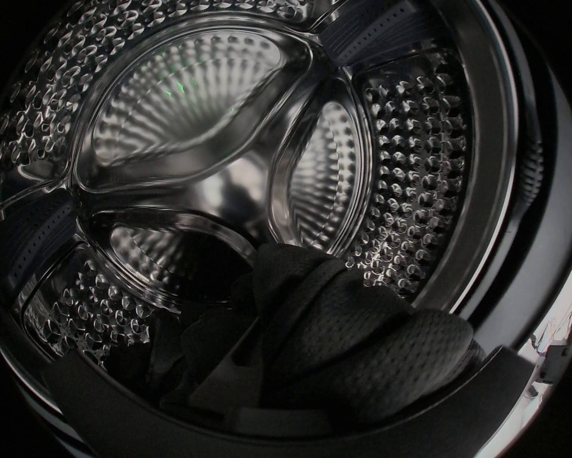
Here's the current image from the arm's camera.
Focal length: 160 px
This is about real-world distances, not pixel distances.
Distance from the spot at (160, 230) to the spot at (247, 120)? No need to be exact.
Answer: approx 7 inches
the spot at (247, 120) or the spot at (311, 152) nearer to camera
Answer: The spot at (247, 120) is closer.
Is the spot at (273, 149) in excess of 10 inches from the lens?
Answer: No.
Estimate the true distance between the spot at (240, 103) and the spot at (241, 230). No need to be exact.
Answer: Around 6 inches, point to point.
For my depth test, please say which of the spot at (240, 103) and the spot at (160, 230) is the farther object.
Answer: That would be the spot at (160, 230).
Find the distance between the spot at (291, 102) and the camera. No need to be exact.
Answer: It's about 7 inches away.
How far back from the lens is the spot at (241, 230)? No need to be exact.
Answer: Somewhere near 8 inches.
